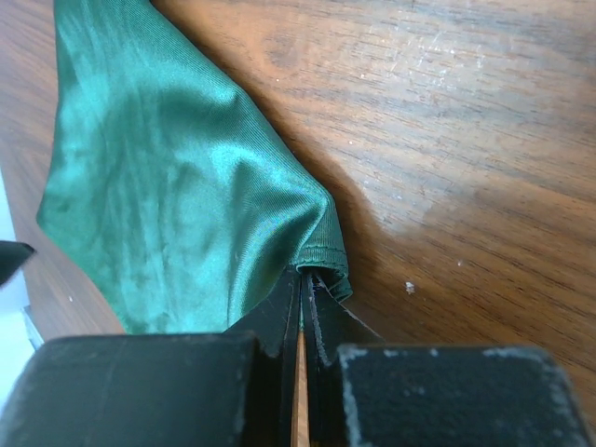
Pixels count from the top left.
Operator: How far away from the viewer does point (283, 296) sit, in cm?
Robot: 10.7 centimetres
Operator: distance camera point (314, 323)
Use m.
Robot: 0.089 metres
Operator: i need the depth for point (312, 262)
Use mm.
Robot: 130 millimetres
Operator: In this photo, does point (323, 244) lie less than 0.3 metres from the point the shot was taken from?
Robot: yes
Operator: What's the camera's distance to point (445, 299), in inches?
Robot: 4.6 inches
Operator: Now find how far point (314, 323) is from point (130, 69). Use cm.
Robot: 18.0 centimetres
